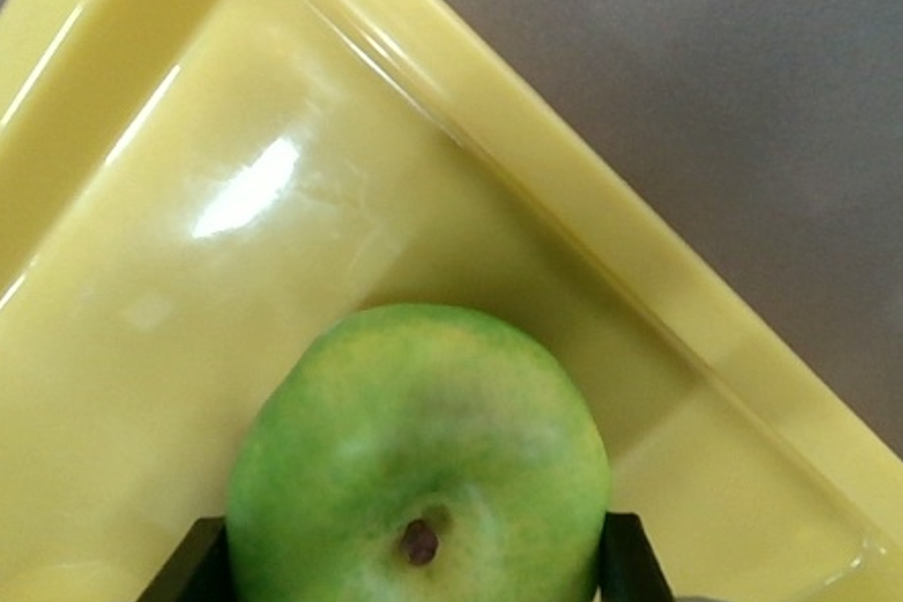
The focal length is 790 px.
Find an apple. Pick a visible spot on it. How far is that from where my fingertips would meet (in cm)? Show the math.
Where the fingertips would meet: at (417, 543), depth ~ 16.4 cm
Apple: at (420, 476), depth ~ 13.2 cm
Ahead = object depth - fingertip depth = 13.2 - 16.4 = -3.2 cm
Right of the fingertips ~ 0.3 cm
Down from the fingertips ~ -2.3 cm
Total distance = sqrt(ahead**2 + right**2 + down**2) = sqrt((-3.2)**2 + 0.3**2 + (-2.3)**2) = 4.0 cm
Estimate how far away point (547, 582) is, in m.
0.133
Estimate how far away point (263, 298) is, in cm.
19.6
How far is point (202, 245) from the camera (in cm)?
19.2
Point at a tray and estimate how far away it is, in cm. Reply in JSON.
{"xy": [217, 135], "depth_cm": 18.0}
